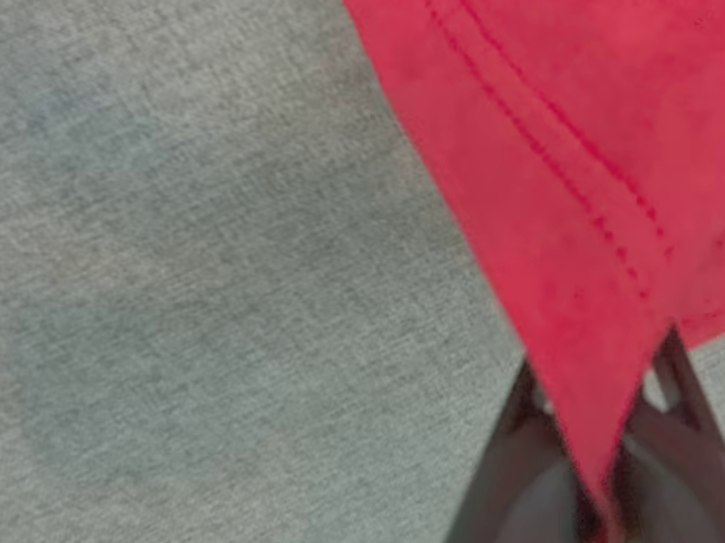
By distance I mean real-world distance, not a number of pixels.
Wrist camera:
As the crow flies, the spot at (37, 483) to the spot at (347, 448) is 0.06 m.
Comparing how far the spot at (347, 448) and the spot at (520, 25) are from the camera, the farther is the spot at (347, 448).
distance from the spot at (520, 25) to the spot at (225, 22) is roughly 0.05 m
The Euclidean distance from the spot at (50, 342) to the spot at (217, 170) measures 0.05 m.
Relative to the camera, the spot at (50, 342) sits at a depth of 0.17 m.
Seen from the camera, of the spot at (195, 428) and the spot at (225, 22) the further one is the spot at (195, 428).
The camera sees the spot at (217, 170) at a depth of 0.16 m.
